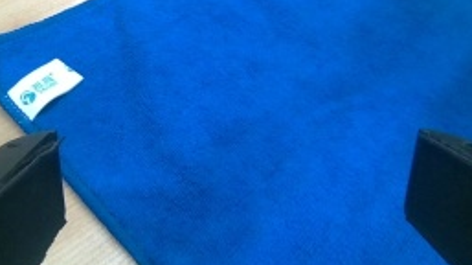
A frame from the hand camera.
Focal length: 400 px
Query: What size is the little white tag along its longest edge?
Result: I make the little white tag about 1.2 inches.
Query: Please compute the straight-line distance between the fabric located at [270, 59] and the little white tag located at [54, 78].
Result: That's roughly 4.7 inches.
